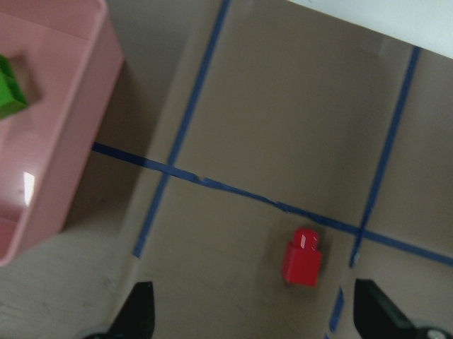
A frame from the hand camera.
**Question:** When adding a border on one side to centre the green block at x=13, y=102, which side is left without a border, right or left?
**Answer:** right

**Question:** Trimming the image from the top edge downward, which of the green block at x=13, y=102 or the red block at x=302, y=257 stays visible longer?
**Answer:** the red block

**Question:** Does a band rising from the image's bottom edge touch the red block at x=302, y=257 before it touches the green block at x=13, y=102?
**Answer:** yes

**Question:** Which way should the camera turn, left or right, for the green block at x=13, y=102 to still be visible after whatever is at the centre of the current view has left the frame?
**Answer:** left

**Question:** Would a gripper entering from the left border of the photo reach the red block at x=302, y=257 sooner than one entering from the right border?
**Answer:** no

